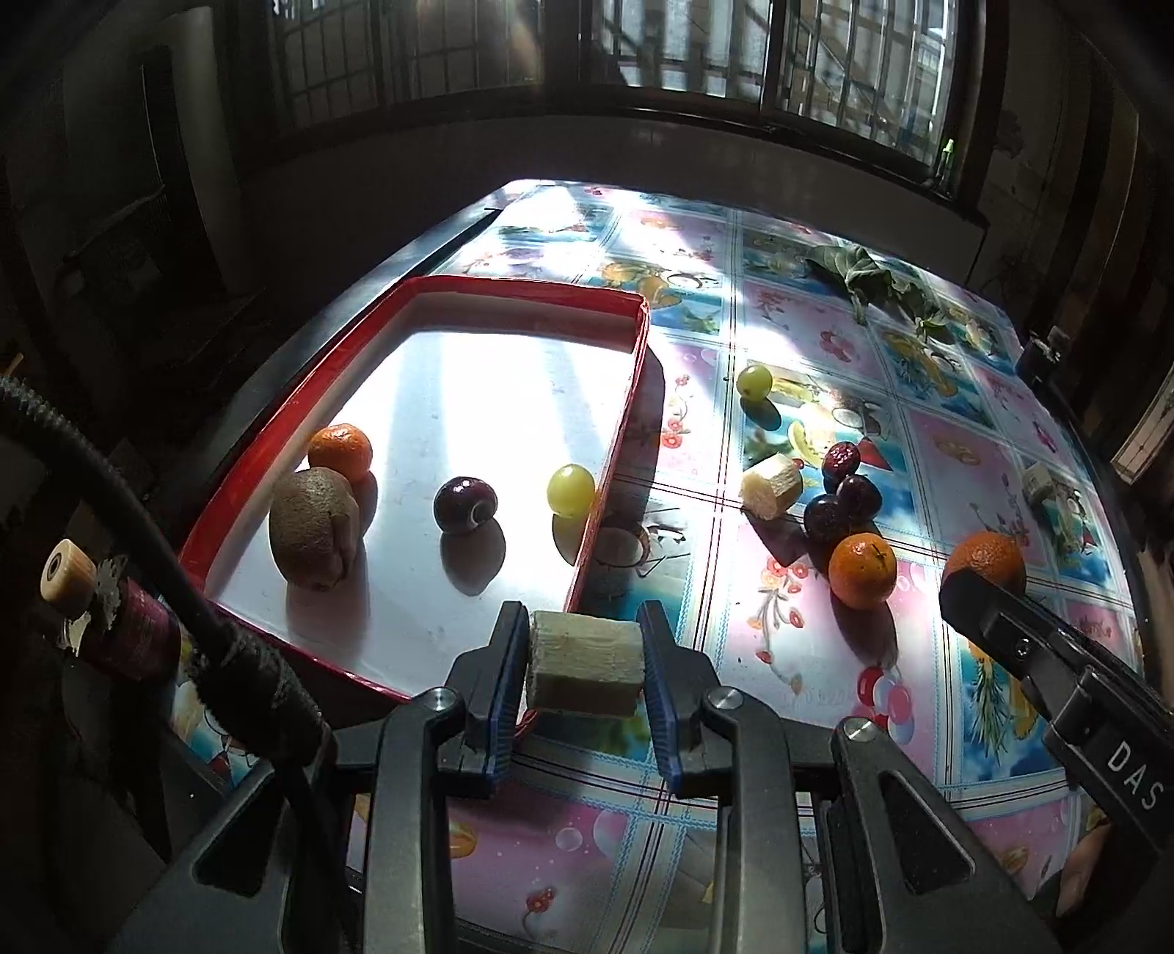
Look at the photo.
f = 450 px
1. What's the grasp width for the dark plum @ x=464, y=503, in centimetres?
3.0 cm.
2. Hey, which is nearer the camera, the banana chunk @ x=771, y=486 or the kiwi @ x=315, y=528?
The kiwi.
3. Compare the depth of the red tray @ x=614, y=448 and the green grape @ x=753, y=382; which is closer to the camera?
The red tray.
